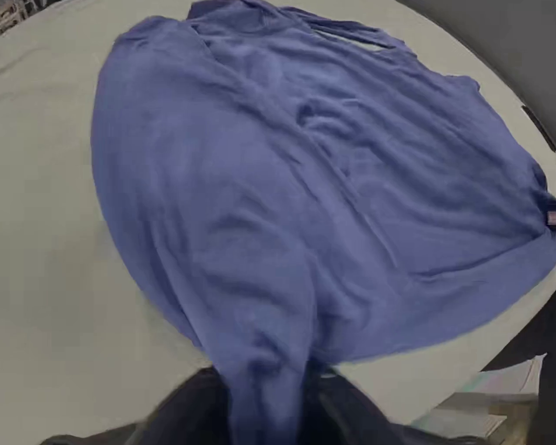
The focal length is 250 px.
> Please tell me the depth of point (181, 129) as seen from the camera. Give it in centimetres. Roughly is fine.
18
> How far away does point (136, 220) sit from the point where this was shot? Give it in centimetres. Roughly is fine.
15
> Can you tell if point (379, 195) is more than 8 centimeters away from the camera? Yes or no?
yes
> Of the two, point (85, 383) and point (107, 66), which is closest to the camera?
point (85, 383)
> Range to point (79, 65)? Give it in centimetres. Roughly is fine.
20
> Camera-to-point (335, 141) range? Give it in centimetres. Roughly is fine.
20
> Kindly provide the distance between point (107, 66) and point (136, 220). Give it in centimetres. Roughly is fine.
20
